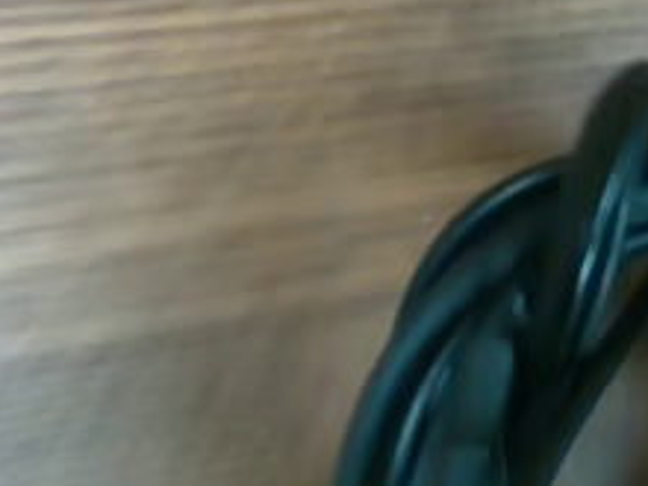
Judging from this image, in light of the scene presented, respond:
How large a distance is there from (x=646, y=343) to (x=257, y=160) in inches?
2.52

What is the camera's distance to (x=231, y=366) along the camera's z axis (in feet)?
0.43

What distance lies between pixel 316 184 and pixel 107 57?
0.102ft

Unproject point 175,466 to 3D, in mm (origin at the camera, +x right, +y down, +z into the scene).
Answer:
(-19, 30, 132)

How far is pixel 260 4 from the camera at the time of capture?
130mm

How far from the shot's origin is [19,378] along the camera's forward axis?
129 millimetres

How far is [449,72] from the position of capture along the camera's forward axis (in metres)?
0.13

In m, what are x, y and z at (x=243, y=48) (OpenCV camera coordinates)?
(-0.010, -0.026, 0.130)

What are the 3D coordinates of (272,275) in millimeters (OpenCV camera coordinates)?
(-6, 4, 133)

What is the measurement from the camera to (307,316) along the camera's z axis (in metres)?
0.13

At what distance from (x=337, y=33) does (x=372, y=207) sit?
0.95 inches

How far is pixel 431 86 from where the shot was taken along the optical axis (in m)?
0.13

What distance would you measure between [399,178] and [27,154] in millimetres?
48

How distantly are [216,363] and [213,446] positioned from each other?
1.1 cm

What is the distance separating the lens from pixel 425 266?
0.437ft

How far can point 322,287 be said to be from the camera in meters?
0.13

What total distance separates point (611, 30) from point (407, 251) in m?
0.04

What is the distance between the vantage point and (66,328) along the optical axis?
129mm
